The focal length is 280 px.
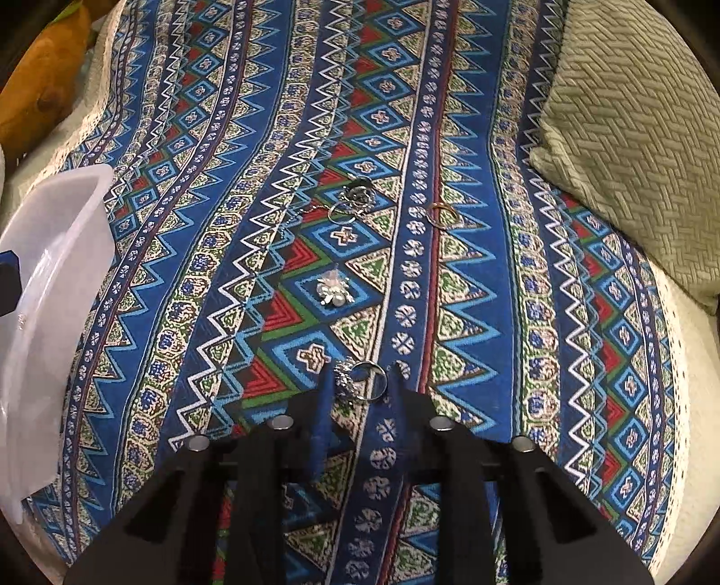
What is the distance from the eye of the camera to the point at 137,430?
10.5 cm

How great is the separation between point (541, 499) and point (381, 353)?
9.6 centimetres

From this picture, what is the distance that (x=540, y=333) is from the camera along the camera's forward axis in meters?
0.131

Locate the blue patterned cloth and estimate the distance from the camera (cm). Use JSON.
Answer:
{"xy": [473, 279], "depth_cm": 14.7}

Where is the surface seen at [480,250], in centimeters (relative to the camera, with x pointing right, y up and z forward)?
(7.4, 3.0, 15.6)

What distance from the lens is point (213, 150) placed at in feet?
0.694

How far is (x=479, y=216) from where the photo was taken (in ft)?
0.556

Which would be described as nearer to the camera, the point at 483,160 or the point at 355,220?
the point at 355,220

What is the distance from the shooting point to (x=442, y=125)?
8.33 inches

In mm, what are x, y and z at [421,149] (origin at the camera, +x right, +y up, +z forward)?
(52, 124, 203)

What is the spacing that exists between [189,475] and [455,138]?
0.284m

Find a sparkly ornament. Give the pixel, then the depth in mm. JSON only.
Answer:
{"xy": [362, 379], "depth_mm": 124}

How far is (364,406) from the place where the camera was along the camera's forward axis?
118 millimetres

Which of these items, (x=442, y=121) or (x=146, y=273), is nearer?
(x=146, y=273)

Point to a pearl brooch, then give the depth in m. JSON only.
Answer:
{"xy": [334, 290], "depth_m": 0.144}

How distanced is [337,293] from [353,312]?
14 millimetres

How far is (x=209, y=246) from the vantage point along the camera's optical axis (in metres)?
0.161

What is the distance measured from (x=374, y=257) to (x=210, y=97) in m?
0.264

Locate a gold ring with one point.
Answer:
(443, 215)

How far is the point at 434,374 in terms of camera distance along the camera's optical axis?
12.4 centimetres
